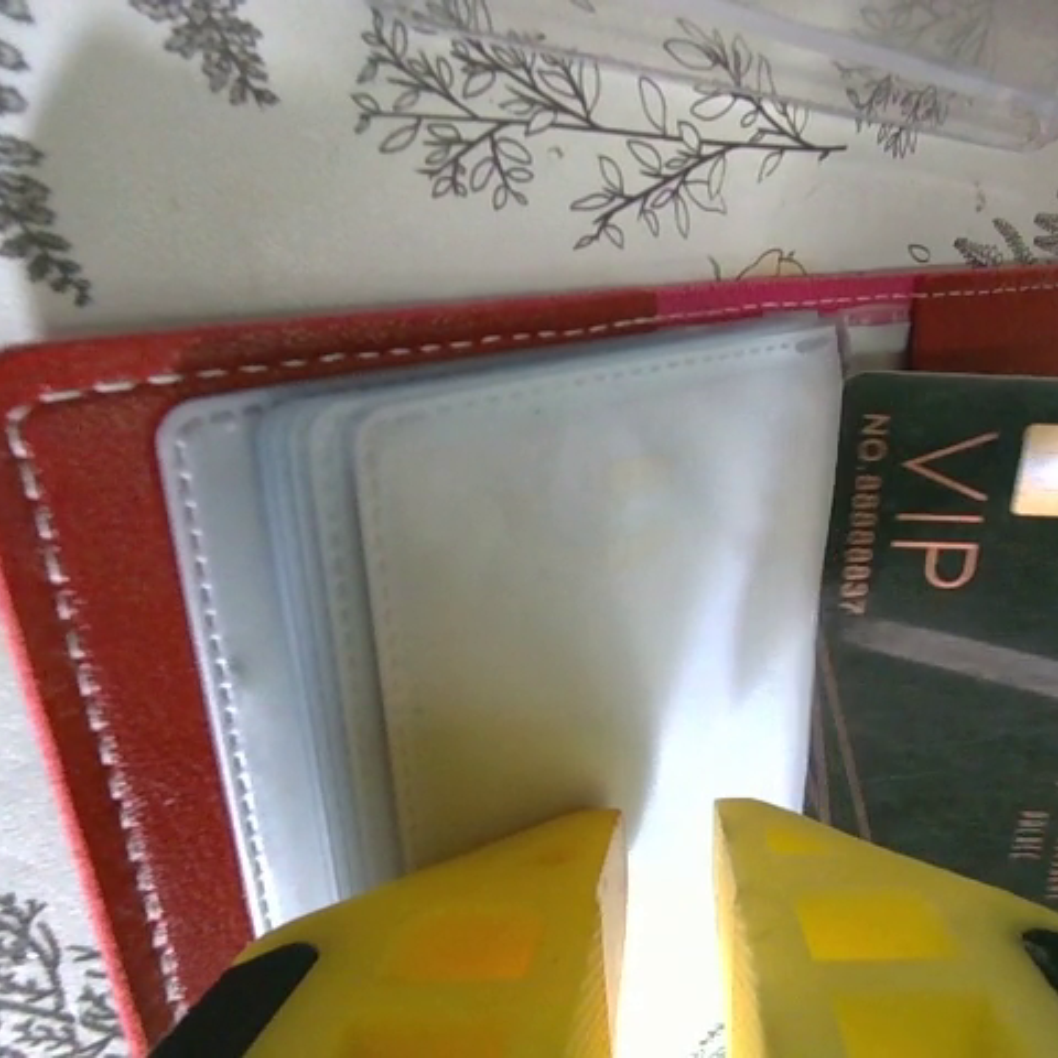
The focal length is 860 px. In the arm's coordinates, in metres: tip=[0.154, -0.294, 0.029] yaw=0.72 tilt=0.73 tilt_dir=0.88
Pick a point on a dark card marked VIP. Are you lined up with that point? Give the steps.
Dark card marked VIP: pixel (1017, 640)
Spot straight below the gripper: (642, 825)
Offset right in the picture: about 0.047 m
Offset up in the picture: about 0.013 m
Picture right, in the arm's axes = (cos(yaw), sin(yaw)) = (cos(0.72), sin(0.72)) = (0.752, 0.659)
Picture up, in the arm's axes = (-sin(yaw), cos(yaw)) = (-0.659, 0.752)
Move = offset right * picture right + offset up * picture up = 0.047 * (0.752, 0.659) + 0.013 * (-0.659, 0.752) = (0.027, 0.041) m
New position = tip + move = (0.154, -0.294) + (0.027, 0.041) = (0.181, -0.253) m
Length of the move = sqrt(0.027^2 + 0.041^2) = 0.049 m
Lined up (within 0.02 m)? 0.049 >= 0.02, so no
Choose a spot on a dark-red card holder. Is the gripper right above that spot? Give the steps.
Dark-red card holder: pixel (71, 554)
Spot straight below the gripper: (642, 825)
Offset right in the picture: about -0.045 m
Offset up in the picture: about 0.043 m
Picture right, in the arm's axes = (cos(yaw), sin(yaw)) = (cos(0.72), sin(0.72)) = (0.752, 0.659)
Picture up, in the arm's axes = (-sin(yaw), cos(yaw)) = (-0.659, 0.752)
Move = offset right * picture right + offset up * picture up = -0.045 * (0.752, 0.659) + 0.043 * (-0.659, 0.752) = (-0.062, 0.003) m
New position = tip + move = (0.154, -0.294) + (-0.062, 0.003) = (0.092, -0.291) m
Length of the move = sqrt((-0.062)^2 + 0.003^2) = 0.062 m
Lined up (within 0.02 m)? 0.062 >= 0.02, so no
